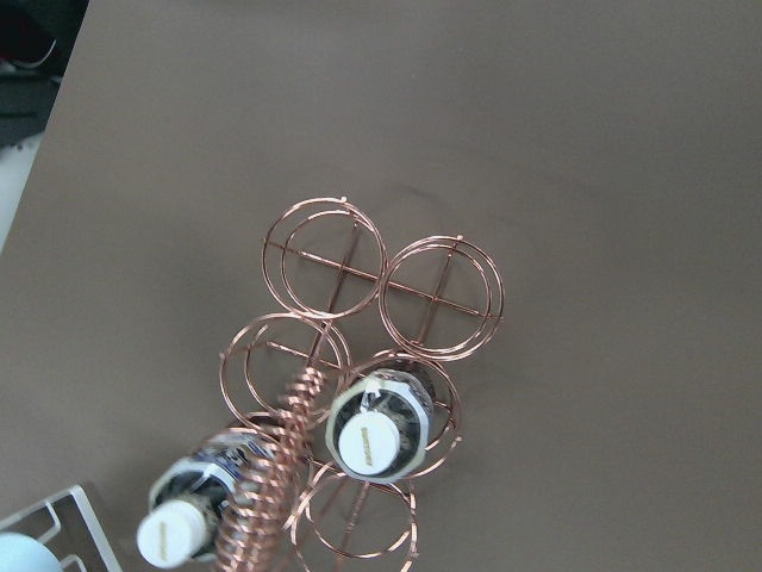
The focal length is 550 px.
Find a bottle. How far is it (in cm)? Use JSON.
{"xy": [379, 420], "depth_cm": 31.4}
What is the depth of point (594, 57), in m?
0.487
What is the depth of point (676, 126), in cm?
48.1
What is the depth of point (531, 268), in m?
0.487
